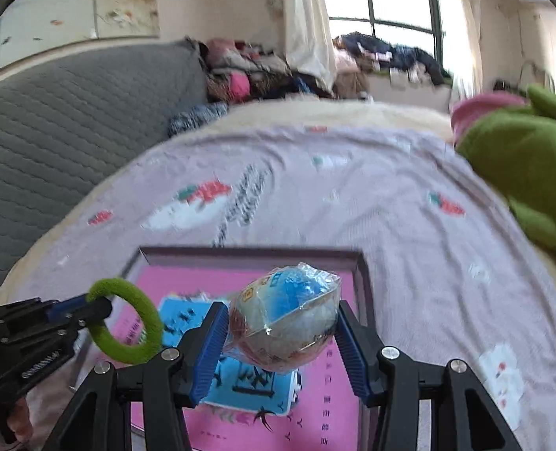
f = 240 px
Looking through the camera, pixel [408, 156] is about twenty inches away.
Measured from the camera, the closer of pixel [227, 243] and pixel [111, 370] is pixel [111, 370].
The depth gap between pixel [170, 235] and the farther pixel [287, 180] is four inches.
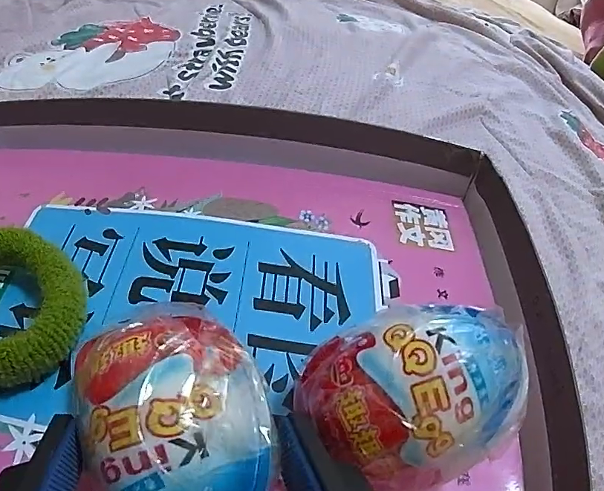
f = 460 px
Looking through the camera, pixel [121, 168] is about nine inches away.
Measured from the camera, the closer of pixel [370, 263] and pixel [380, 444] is pixel [380, 444].
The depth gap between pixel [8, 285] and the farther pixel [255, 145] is three inches.
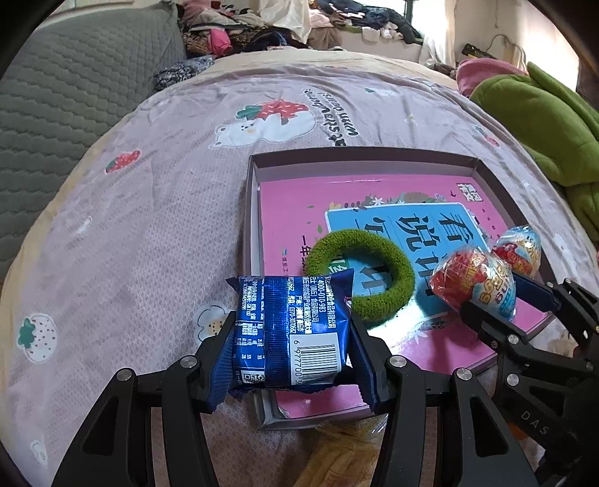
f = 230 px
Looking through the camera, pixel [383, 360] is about three inches away.
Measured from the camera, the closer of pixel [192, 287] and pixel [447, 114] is pixel [192, 287].
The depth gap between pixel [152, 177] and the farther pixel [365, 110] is three inches.
